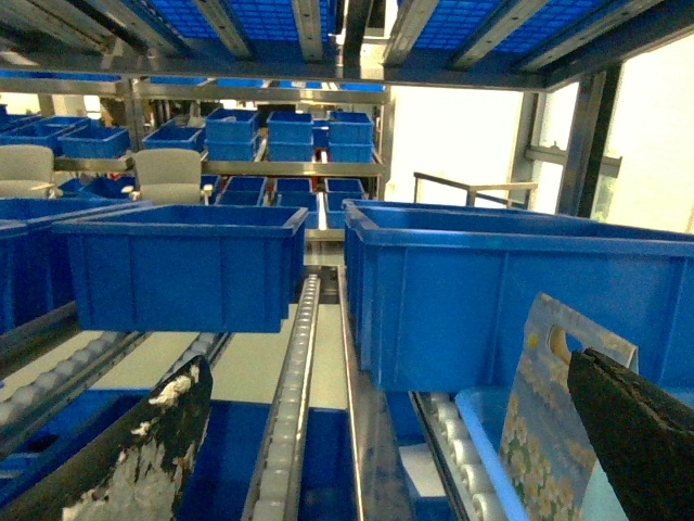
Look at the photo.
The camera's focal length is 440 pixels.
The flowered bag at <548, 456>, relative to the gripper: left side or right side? right
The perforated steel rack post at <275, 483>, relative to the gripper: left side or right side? left
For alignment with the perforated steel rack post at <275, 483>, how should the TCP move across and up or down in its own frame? left 75 mm and down 264 mm
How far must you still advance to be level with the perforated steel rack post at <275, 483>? 143 mm
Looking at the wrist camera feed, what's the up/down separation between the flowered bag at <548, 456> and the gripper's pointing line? down 182 mm
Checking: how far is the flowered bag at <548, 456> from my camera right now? 287 mm
